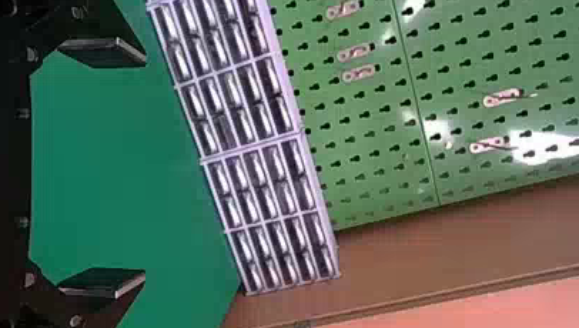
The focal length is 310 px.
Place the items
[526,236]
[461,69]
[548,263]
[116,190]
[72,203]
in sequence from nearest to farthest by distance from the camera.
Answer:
1. [72,203]
2. [116,190]
3. [548,263]
4. [526,236]
5. [461,69]

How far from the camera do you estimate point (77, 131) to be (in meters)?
0.404

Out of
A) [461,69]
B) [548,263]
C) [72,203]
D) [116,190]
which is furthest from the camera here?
[461,69]

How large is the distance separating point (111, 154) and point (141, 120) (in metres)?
0.100

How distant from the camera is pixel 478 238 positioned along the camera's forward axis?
2.130ft

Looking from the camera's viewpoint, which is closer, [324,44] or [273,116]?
[273,116]

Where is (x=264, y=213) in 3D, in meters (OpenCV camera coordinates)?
(-0.054, 0.107, 0.671)

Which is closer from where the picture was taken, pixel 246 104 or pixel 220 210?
pixel 246 104

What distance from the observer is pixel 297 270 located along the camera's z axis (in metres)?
0.686

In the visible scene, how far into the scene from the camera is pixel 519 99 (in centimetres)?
70.7

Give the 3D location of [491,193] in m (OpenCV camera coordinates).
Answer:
(0.534, 0.078, 0.807)

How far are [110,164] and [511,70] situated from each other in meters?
0.834

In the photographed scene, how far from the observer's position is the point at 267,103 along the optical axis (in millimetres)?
627

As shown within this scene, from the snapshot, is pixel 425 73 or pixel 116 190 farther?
pixel 425 73

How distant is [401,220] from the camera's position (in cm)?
83.2

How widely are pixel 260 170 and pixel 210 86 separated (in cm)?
20.1

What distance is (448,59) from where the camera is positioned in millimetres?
711

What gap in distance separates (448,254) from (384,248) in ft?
0.470

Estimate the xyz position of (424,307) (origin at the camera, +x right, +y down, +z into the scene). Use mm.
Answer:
(236, 252, 533)

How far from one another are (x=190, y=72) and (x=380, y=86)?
0.434 metres

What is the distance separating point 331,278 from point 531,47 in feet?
2.242

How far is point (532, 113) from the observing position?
70.9 centimetres

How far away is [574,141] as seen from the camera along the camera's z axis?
709mm
